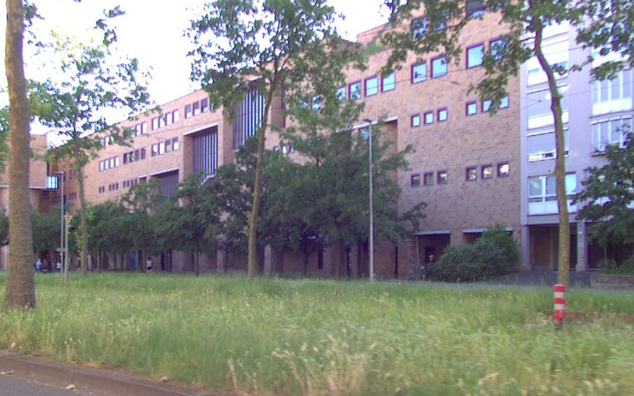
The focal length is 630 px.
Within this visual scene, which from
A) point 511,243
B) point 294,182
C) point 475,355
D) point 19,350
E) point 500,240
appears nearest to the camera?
point 475,355

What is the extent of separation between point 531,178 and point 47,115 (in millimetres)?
35292

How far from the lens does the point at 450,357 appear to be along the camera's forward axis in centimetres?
713

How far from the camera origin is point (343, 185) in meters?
35.4

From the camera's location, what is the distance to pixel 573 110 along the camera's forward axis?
4012 centimetres

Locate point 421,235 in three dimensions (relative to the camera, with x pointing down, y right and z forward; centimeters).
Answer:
(277, 759, 4752)

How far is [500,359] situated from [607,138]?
1354 inches

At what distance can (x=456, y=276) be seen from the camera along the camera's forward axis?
39.0 m

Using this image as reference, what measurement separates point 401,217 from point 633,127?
16981 mm

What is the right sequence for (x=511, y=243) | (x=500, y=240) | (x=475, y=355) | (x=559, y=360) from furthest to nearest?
(x=511, y=243)
(x=500, y=240)
(x=475, y=355)
(x=559, y=360)

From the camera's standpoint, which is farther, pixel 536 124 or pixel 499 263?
pixel 536 124

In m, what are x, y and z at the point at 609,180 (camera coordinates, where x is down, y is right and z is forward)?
(-0.74, 13.96, 31.99)

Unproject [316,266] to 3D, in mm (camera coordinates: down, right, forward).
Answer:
(6456, -117, 61009)

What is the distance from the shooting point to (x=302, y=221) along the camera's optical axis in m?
37.0

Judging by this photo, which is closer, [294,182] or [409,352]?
[409,352]

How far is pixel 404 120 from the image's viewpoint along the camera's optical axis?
4963cm

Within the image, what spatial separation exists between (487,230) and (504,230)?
52.1 inches

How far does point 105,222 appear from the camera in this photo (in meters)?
49.0

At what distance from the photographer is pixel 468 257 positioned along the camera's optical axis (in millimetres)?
39837

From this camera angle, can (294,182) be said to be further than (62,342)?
Yes

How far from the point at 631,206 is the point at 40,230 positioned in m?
42.3

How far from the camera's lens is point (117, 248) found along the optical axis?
4977cm

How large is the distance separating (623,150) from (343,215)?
16.2 m
